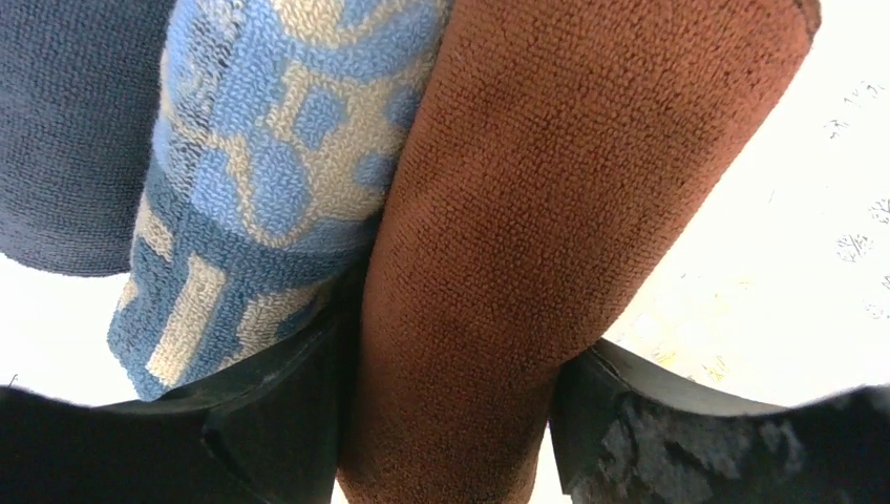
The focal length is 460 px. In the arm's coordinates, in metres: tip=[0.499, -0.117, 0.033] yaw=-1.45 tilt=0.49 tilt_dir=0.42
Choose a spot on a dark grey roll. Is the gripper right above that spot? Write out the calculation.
Dark grey roll: at (82, 47)
Spot straight below the gripper: (446, 310)
Error right in the image: about -0.073 m
Error up in the image: about 0.078 m
Image right, in the arm's axes = (cos(yaw), sin(yaw)) = (cos(-1.45), sin(-1.45)) = (0.121, -0.993)
Image up, in the arm's axes = (-sin(yaw), cos(yaw)) = (0.993, 0.121)
Move = error right * image right + error up * image up = -0.073 * (0.121, -0.993) + 0.078 * (0.993, 0.121) = (0.069, 0.082) m
Target = tip + move = (0.499, -0.117) + (0.069, 0.082) = (0.568, -0.035) m
Length of the move = sqrt(0.069^2 + 0.082^2) = 0.107 m
Lined up (within 0.02 m)? 0.107 >= 0.02, so no
